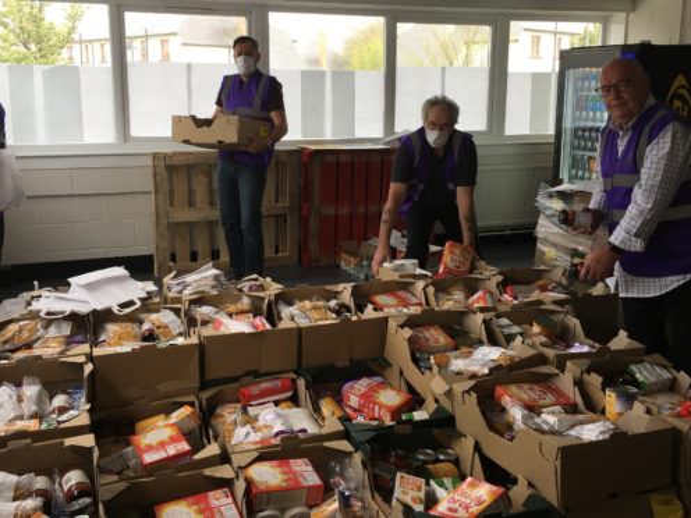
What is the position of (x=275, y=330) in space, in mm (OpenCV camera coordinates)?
(-227, 231, 2336)

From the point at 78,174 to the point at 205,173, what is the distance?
3.16 feet

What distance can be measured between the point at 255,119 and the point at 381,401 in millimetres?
2852

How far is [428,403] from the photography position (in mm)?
2177

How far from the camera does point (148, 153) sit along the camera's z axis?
5772 millimetres

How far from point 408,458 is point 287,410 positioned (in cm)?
41

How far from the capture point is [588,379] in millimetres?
2115

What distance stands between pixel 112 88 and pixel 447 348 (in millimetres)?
4233

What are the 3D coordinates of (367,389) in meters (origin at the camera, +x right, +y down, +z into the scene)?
(0.07, 0.41, 2.28)

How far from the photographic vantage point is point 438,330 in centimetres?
250

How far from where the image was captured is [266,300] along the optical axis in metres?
2.66

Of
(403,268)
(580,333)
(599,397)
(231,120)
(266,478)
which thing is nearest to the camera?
(266,478)

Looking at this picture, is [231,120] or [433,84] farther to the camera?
[433,84]

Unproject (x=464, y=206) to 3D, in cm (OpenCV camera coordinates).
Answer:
(58, -25, 353)

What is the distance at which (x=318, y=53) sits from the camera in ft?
20.8

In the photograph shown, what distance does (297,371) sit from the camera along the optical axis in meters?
2.40

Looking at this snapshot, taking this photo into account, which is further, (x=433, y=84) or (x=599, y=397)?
(x=433, y=84)

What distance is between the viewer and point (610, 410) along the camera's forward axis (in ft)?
6.56

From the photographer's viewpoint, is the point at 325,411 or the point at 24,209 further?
the point at 24,209

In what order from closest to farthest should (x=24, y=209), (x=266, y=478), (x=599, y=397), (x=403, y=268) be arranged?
(x=266, y=478) < (x=599, y=397) < (x=403, y=268) < (x=24, y=209)

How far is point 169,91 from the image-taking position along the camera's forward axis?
586cm

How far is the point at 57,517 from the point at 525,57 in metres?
6.48

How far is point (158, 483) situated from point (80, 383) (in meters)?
0.61
